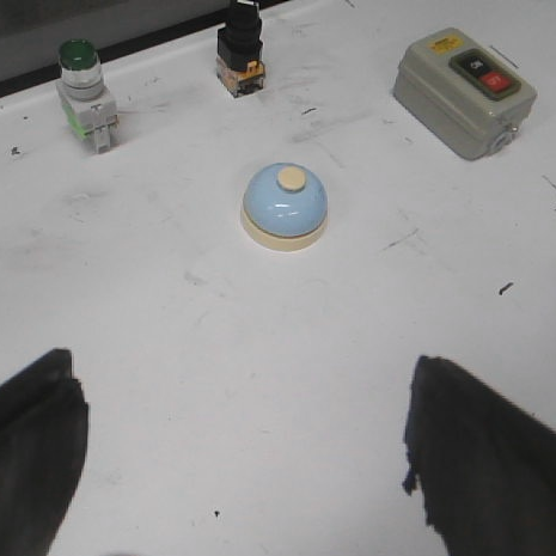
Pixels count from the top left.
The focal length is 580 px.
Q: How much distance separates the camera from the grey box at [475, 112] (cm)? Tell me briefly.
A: The grey box at [475, 112] sits 44.5 centimeters from the camera.
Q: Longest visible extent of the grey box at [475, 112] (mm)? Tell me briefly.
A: Taking its longest dimension, the grey box at [475, 112] measures about 109 millimeters.
